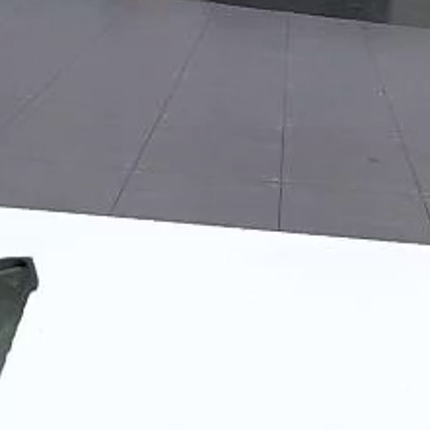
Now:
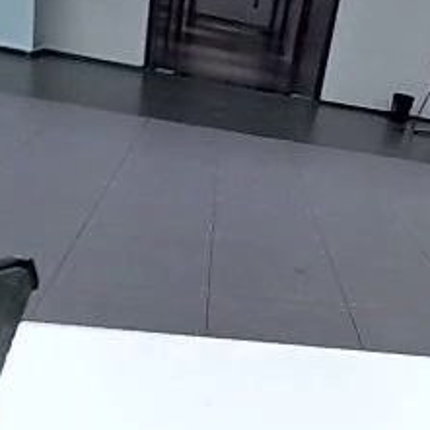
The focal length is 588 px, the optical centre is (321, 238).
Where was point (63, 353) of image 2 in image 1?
[108, 250]
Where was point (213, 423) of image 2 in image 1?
[256, 322]
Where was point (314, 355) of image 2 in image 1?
[367, 251]
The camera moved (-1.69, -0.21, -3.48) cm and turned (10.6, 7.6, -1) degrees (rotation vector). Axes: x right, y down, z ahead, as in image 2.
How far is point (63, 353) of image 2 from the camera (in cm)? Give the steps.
Same point in image 1: (108, 250)
Lens distortion: small
Corrected for the turn = (108, 250) rotated by (-10.6, -7.6, 1) degrees = (8, 360)
Disparity in x = 8 - 63 = -55 px
Pixels from centre = 8 - 321 = -313 px
Depth = (focal length · move right - pixels from centre · move ahead) / disparity = (588 · (-1.69) - (-313) · (-3.48)) / (-55) = (-993.72 - 1089.24) / (-55) = -2082.96 / (-55) = 37.9 cm
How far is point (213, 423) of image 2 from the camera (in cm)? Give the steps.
Same point in image 1: (256, 322)
Lens distortion: small
Corrected for the turn = (256, 322) rotated by (-10.6, -7.6, 1) degrees = (168, 439)
Disparity in x = 168 - 213 = -45 px
Pixels from centre = 168 - 321 = -153 px
Depth = (focal length · move right - pixels from centre · move ahead) / disparity = (588 · (-1.69) - (-153) · (-3.48)) / (-45) = (-993.72 - 532.44) / (-45) = -1526.16 / (-45) = 33.9 cm
